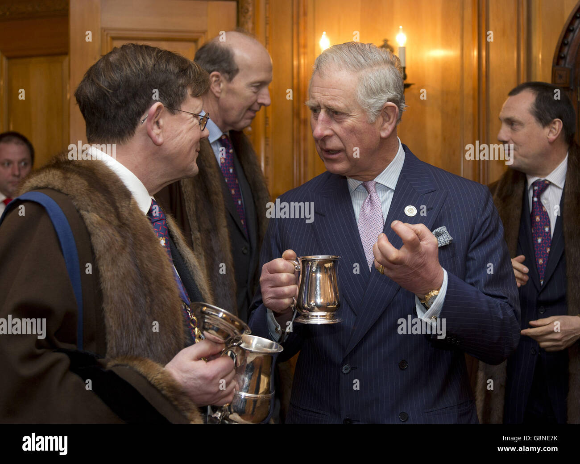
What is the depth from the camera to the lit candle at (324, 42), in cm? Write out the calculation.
Opposite edges: (322, 32), (327, 48)
Real span across the line of sight ≈ 11.9 cm
Span in pixels = √((327 - 322)² + (48 - 32)²) = 17 px
Focal length ≈ 600 px
Distance = focal length · real span / span in pixels = 600 · 11.9 / 17 = 420.0 cm
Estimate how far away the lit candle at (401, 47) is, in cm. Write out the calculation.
Opposite edges: (401, 26), (401, 66)
Real span across the line of sight ≈ 28.0 cm
Span in pixels = 66 - 26 = 40 px
Distance = focal length · real span / span in pixels = 600 · 28.0 / 40 = 420.0 cm
